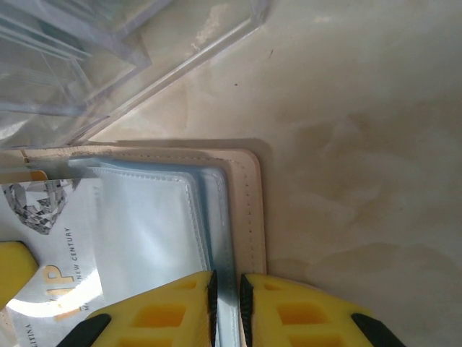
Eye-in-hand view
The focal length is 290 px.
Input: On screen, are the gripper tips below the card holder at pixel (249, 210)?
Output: Yes.
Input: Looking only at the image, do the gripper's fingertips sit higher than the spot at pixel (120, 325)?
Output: Yes.
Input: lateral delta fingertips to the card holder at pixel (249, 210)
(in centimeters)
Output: 0.5 cm right.
